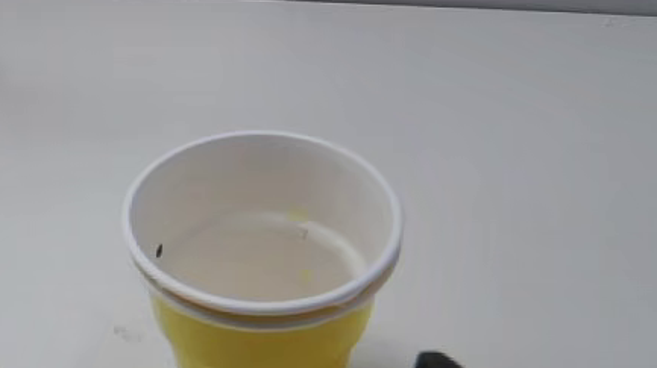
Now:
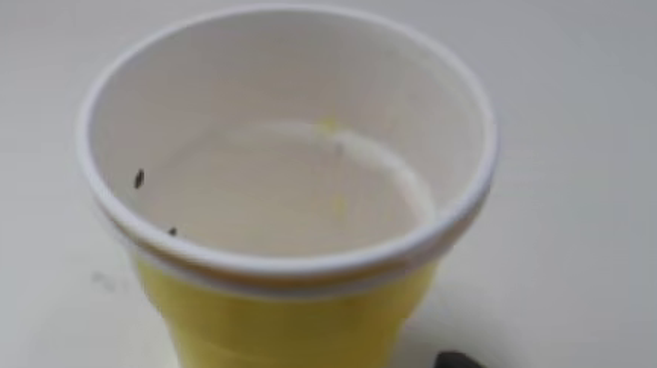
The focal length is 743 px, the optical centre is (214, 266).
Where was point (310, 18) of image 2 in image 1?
[286, 140]
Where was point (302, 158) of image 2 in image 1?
[280, 239]
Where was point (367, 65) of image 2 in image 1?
[326, 174]
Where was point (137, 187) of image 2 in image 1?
[158, 256]
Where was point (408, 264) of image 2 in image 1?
[344, 309]
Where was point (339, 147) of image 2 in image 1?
[307, 232]
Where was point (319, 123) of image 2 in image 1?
[292, 214]
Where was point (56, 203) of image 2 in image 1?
[84, 271]
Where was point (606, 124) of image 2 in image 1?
[527, 222]
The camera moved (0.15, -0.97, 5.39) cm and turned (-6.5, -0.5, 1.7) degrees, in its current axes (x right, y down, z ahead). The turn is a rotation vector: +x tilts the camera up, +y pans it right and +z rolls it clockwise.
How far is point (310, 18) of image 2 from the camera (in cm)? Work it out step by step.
Match in image 1: (286, 140)
Lens distortion: small
Corrected for the turn = (286, 140) rotated by (6.5, 0.5, -1.7) degrees = (289, 49)
Shift in y = 49 - 18 = 31 px
Pixels from centre = 49 - 266 = -217 px
Depth = (focal length * move down - pixels from centre * move ahead) / shift = (743 * (-0.97) - (-217) * 5.39) / 31 = (-720.71 - (-1169.63)) / 31 = 448.92 / 31 = 14.5 cm
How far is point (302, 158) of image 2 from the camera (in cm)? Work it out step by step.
Match in image 1: (280, 239)
Lens distortion: small
Corrected for the turn = (280, 239) rotated by (6.5, 0.5, -1.7) degrees = (285, 152)
Shift in x = 285 - 302 = -17 px
Pixels from centre = 285 - 214 = 71 px
Depth = (focal length * move right - pixels from centre * move ahead) / shift = (743 * 0.15 - 71 * 5.39) / (-17) = (111.45 - 382.69) / (-17) = -271.24 / (-17) = 16.0 cm
